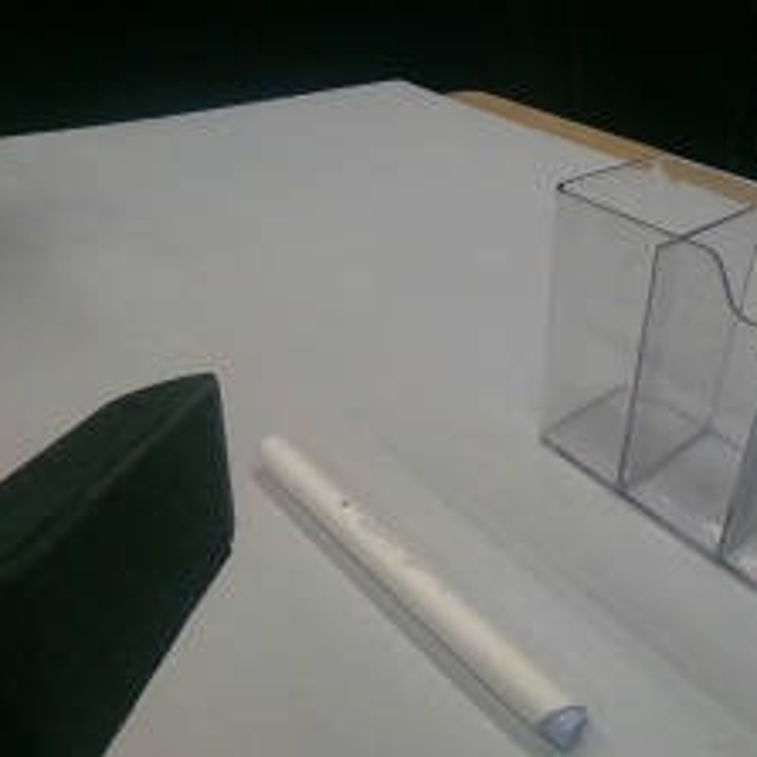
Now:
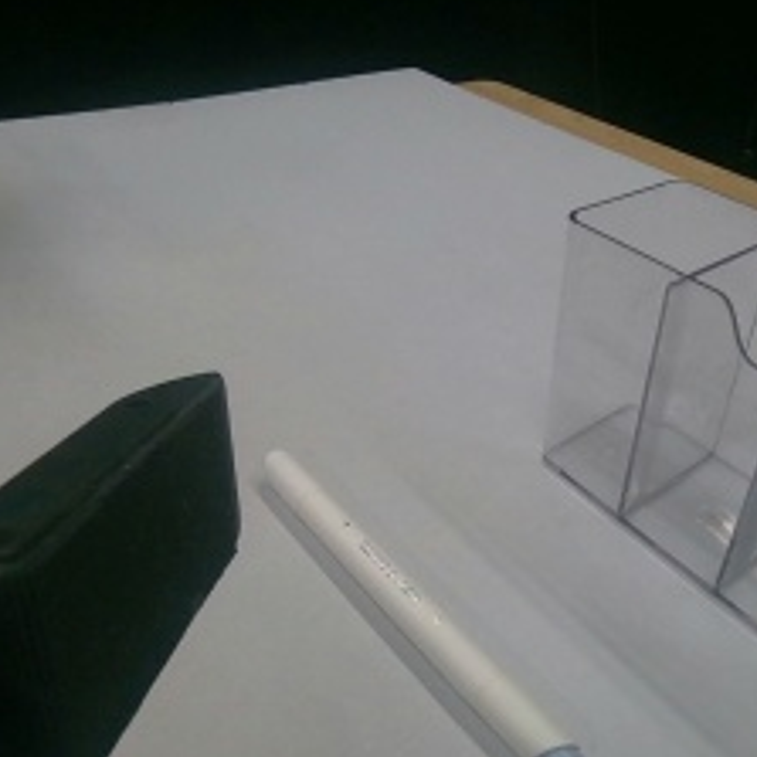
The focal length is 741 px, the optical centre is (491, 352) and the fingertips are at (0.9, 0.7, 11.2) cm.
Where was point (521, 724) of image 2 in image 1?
[525, 689]
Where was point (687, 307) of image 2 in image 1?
[678, 267]
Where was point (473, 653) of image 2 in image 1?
[475, 621]
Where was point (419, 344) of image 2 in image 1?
[411, 335]
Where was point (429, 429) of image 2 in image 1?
[424, 414]
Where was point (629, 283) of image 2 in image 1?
[620, 247]
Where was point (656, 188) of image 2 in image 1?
[644, 160]
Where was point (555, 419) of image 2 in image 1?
[550, 399]
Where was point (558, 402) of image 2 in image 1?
[553, 381]
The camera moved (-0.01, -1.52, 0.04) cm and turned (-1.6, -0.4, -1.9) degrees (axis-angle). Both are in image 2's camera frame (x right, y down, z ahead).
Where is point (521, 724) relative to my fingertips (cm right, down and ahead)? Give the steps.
In image 1: (525, 689)
Lens distortion: small
With the camera's turn undone = (525, 689) rotated by (1.6, 0.4, 1.9) degrees = (519, 665)
Shift in y = 665 - 724 = -59 px
Pixels from centre = 665 - 352 = 313 px
Depth = (focal length * move down - pixels from centre * move ahead) / shift = (741 * (-1.52) - 313 * 0.04) / (-59) = (-1126.32 - 12.52) / (-59) = -1138.84 / (-59) = 19.3 cm
Right of the camera = (x - centre x) * depth / focal length = (521 - 491) * 19.3 / 741 = 0.8 cm
Down from the camera = (y - centre y) * depth / focal length = (724 - 352) * 19.3 / 741 = 9.7 cm
From the fingertips = (right, down, depth) - fingertips = (0.8, 9.7, 19.3) - (0.9, 0.7, 11.2) = (-0.1, 9.0, 8.1) cm
Would closing now pinch that exact spot? no
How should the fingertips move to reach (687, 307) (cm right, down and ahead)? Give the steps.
In image 1: (678, 267)
Lens distortion: small
With the camera's turn undone = (678, 267) rotated by (1.6, 0.4, 1.9) degrees = (687, 252)
Shift in y = 252 - 307 = -55 px
Pixels from centre = 252 - 352 = -100 px
Depth = (focal length * move down - pixels from centre * move ahead) / shift = (741 * (-1.52) - (-100) * 0.04) / (-55) = (-1126.32 - (-4)) / (-55) = -1122.32 / (-55) = 20.4 cm
Right of the camera = (x - centre x) * depth / focal length = (687 - 491) * 20.4 / 741 = 5.4 cm
Down from the camera = (y - centre y) * depth / focal length = (307 - 352) * 20.4 / 741 = -1.2 cm
From the fingertips = (right, down, depth) - fingertips = (5.4, -1.2, 20.4) - (0.9, 0.7, 11.2) = (4.5, -1.9, 9.2) cm
Would closing now pinch that exact spot? no
